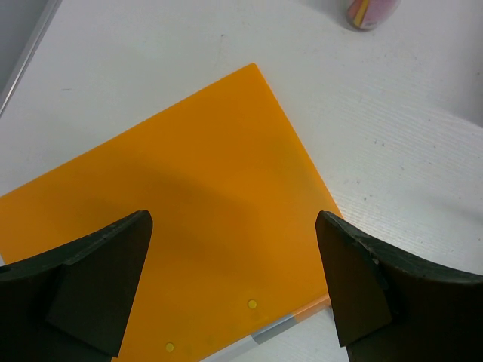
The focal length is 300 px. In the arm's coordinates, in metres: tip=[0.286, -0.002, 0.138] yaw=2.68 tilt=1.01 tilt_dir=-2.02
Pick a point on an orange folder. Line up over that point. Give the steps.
Orange folder: at (220, 169)
Going straight down, the gripper lands at: (239, 219)
Gap right in the picture ≈ -0.017 m
Gap up in the picture ≈ 0.048 m
Picture right, in the arm's axes = (cos(yaw), sin(yaw)) = (cos(2.68), sin(2.68)) = (-0.895, 0.445)
Picture up, in the arm's axes = (-sin(yaw), cos(yaw)) = (-0.445, -0.895)
Move = gap right × picture right + gap up × picture up = -0.017 × (-0.895, 0.445) + 0.048 × (-0.445, -0.895) = (-0.006, -0.051) m
New position = tip + move = (0.286, -0.002) + (-0.006, -0.051) = (0.280, -0.053) m
Distance to move = √((-0.006)² + (-0.051)²) = 0.051 m
Already lined up (within 0.02 m)? 0.051 ≥ 0.02, so no
